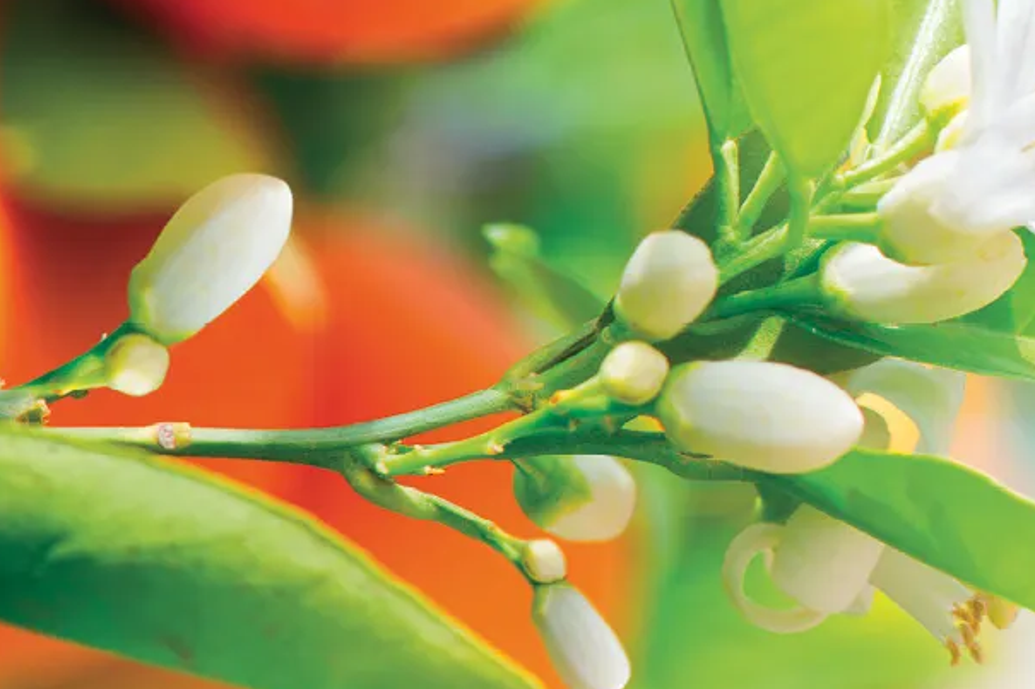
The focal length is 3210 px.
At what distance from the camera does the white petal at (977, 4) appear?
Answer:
23.1 centimeters
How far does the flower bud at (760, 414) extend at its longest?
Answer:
1.4 centimeters
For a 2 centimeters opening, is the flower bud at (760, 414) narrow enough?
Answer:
Yep
